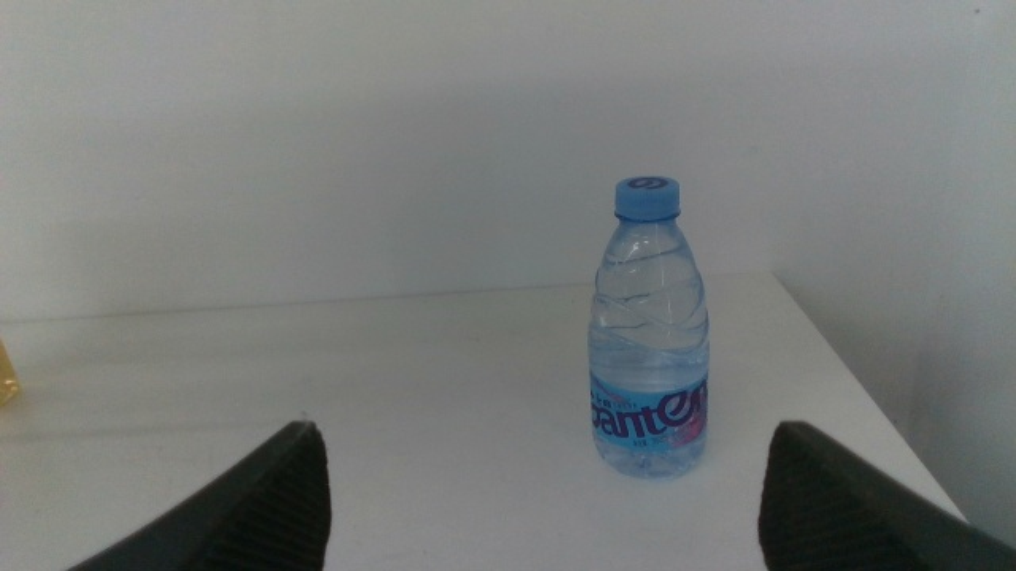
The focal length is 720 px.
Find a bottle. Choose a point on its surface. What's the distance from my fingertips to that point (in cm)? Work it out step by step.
Where the fingertips would meet: at (548, 477), depth ≈ 11.9 cm
Bottle: at (651, 318), depth ≈ 36.8 cm
Ahead = object depth − fingertip depth = 36.8 − 11.9 = 24.9 cm
Right of the fingertips ≈ 6.7 cm
Down from the fingertips ≈ -1.5 cm
Distance = √(ahead² + right² + down²) = √(24.9² + 6.7² + (-1.5)²) = 25.8 cm
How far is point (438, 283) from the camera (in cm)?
66.8
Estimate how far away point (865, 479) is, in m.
0.094
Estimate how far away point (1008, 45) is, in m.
0.519
